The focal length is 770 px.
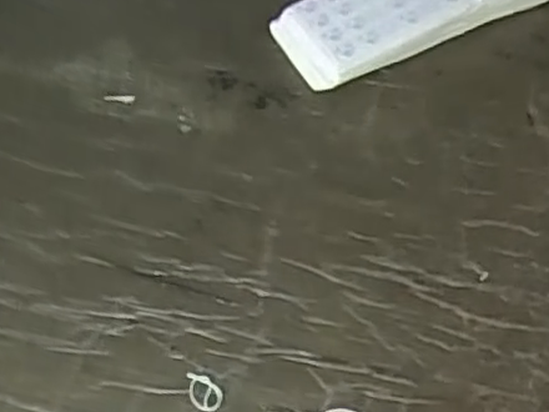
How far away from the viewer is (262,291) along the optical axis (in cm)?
57.8

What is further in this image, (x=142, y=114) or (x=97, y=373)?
(x=142, y=114)

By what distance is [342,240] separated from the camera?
606mm

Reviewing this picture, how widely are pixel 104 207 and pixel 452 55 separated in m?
0.348

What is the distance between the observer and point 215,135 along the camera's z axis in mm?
659

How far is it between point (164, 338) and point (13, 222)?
156mm

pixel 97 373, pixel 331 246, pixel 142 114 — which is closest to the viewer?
pixel 97 373

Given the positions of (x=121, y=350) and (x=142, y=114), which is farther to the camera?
(x=142, y=114)

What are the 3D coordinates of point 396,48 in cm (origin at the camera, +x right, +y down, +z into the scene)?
(10.6, -13.9, 70.5)

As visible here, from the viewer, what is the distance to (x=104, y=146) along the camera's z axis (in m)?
0.638

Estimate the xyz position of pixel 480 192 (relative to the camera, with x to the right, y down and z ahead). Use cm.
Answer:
(16.5, -1.0, 64.2)

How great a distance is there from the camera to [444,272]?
0.597 meters

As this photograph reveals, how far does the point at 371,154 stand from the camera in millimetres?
660

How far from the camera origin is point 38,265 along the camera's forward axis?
578 millimetres

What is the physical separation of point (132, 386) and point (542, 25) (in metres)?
0.510

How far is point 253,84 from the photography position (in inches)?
27.46

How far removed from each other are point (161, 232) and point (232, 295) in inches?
3.09

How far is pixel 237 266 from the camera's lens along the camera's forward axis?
1.938 ft

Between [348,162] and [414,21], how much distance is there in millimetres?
150

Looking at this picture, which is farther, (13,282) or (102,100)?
(102,100)

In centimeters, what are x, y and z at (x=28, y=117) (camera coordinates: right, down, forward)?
(-20.9, -7.5, 64.5)

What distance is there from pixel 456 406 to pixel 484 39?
363 mm

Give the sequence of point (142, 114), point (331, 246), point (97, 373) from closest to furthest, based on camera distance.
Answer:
point (97, 373) < point (331, 246) < point (142, 114)
